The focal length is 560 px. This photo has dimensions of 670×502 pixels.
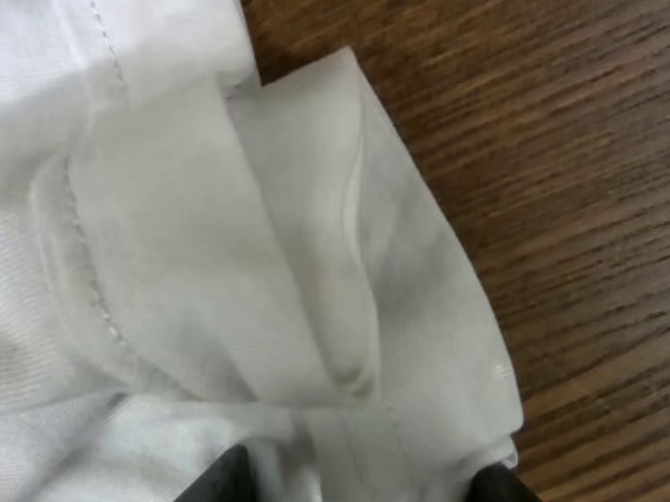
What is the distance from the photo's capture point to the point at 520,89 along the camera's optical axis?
83 mm

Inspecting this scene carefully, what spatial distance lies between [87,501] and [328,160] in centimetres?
7.3

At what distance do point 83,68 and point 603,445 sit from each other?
0.334ft

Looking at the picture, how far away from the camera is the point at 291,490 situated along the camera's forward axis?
0.09 meters

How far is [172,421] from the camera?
0.296ft

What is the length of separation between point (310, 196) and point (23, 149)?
0.152ft

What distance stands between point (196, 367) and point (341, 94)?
38 mm

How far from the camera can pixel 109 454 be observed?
94 millimetres

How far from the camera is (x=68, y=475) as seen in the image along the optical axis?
0.10 m

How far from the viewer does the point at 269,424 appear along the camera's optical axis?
3.43 inches

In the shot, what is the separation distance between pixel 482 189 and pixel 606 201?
0.065 ft

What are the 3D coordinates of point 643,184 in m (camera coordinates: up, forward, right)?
(0.010, 0.084, 0.048)

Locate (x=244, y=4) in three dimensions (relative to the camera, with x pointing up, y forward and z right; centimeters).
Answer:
(3.6, 8.4, -1.3)

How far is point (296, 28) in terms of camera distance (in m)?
0.08

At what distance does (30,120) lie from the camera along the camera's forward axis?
0.281 feet

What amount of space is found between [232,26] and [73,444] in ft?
0.23

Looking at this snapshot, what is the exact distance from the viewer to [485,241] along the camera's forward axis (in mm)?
87

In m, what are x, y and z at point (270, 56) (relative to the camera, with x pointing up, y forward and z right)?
(0.029, 0.085, -0.009)
